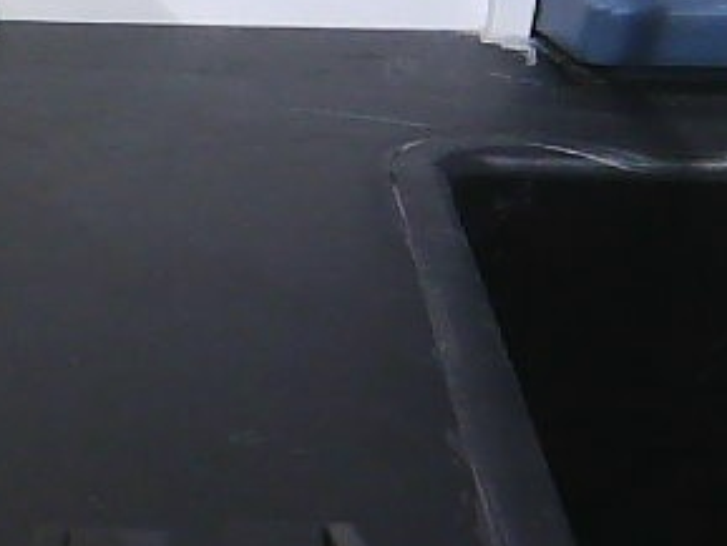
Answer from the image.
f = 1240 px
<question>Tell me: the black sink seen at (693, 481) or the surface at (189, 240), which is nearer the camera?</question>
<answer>the surface at (189, 240)</answer>
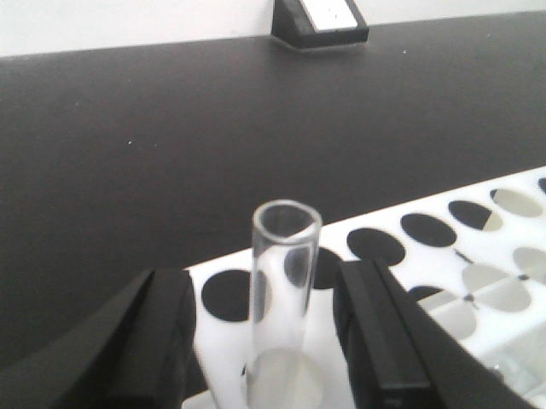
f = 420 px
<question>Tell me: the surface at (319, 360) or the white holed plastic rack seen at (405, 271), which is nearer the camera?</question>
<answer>the surface at (319, 360)</answer>
